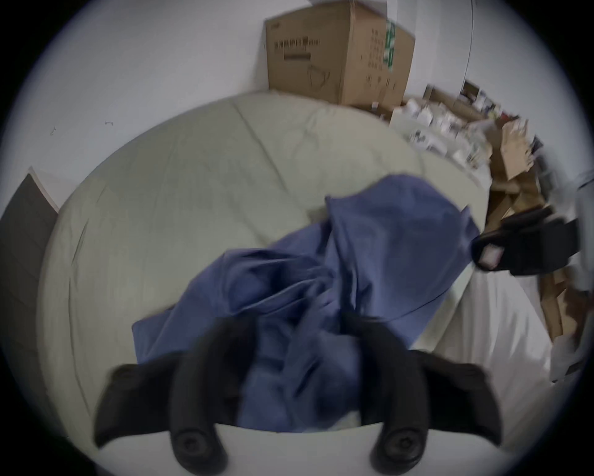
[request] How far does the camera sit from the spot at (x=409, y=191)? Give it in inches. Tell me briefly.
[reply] Estimated at 8.7 inches.
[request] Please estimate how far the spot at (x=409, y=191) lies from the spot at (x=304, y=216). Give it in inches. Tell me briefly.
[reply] Roughly 6.4 inches in a straight line.
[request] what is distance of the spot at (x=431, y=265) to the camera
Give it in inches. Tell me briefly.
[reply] Its depth is about 6.6 inches.
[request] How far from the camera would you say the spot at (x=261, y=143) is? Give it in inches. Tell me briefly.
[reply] Somewhere near 13.1 inches.
